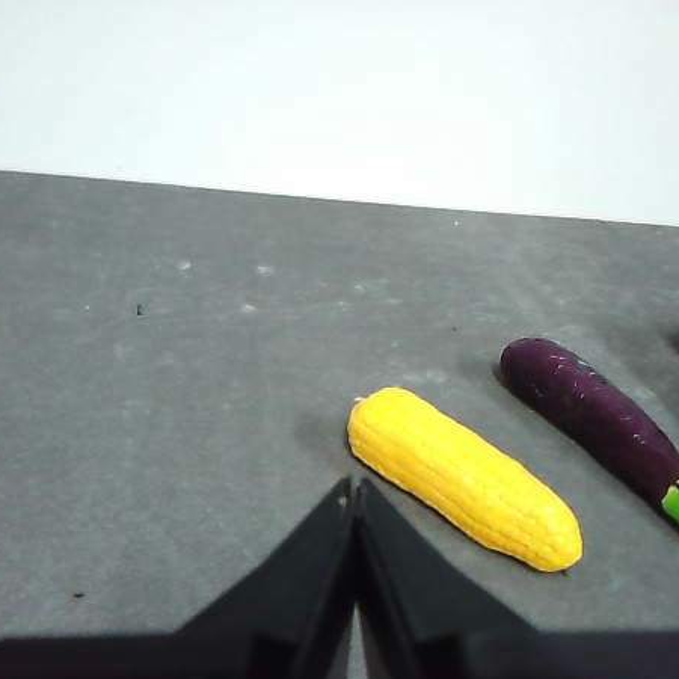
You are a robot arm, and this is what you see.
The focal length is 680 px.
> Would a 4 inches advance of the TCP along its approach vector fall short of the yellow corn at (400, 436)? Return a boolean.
True
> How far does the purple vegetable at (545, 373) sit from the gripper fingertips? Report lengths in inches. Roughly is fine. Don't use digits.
Thirteen inches
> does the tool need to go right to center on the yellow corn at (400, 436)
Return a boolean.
True
